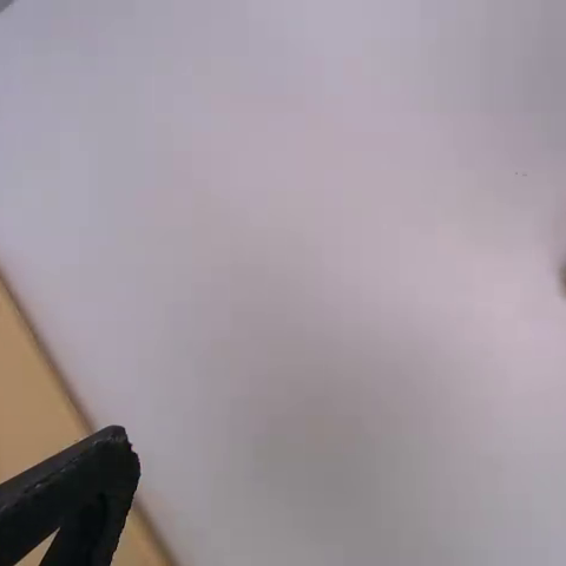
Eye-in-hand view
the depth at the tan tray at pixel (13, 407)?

11.8 inches

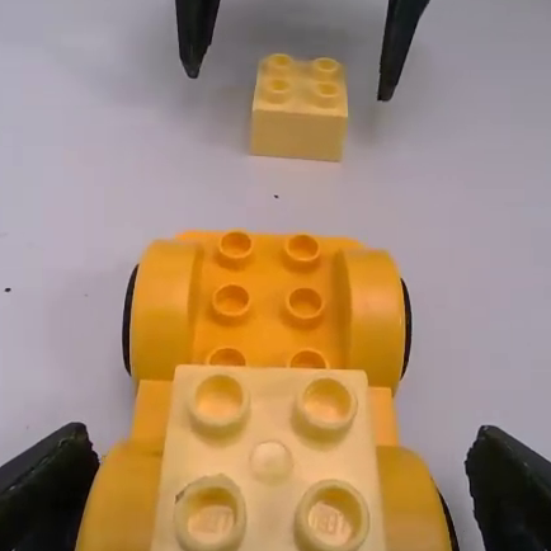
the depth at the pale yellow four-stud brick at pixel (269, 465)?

2.8 inches

